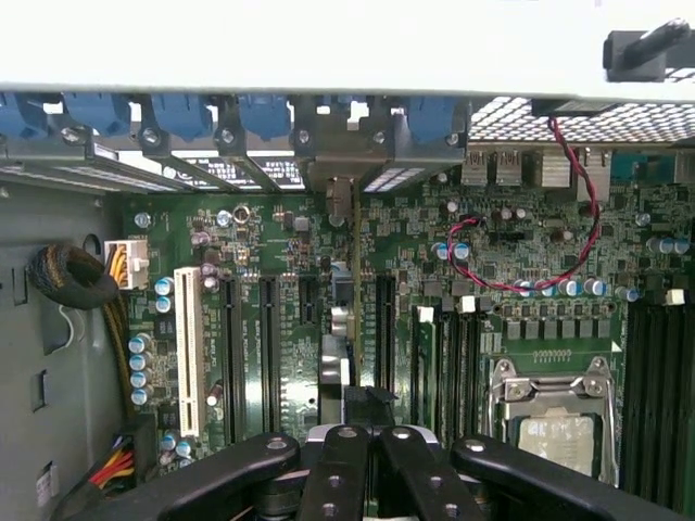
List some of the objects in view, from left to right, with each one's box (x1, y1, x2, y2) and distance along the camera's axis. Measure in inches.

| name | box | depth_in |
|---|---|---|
| black braided cable bundle | [28, 244, 118, 310] | 6.4 |
| blue plastic clip | [63, 92, 131, 137] | 4.0 |
| blue plastic clip | [151, 93, 213, 141] | 4.1 |
| blue silver capacitor | [154, 277, 175, 296] | 8.6 |
| blue silver capacitor | [155, 296, 173, 314] | 8.6 |
| white PCI slot | [174, 267, 206, 436] | 8.5 |
| black memory slot | [220, 278, 245, 443] | 8.9 |
| blue plastic clip | [238, 94, 291, 141] | 4.1 |
| black memory slot | [258, 276, 280, 432] | 9.0 |
| black memory slot | [299, 275, 319, 325] | 8.9 |
| black memory slot | [375, 275, 395, 392] | 9.2 |
| blue plastic clip | [405, 97, 458, 142] | 4.2 |
| black memory slot | [410, 306, 421, 424] | 9.2 |
| blue silver capacitor | [453, 243, 470, 260] | 9.0 |
| blue silver capacitor | [583, 278, 606, 296] | 9.1 |
| blue silver capacitor | [615, 287, 640, 303] | 9.3 |
| blue silver capacitor | [646, 237, 674, 254] | 9.4 |
| blue silver capacitor | [673, 239, 691, 255] | 9.4 |

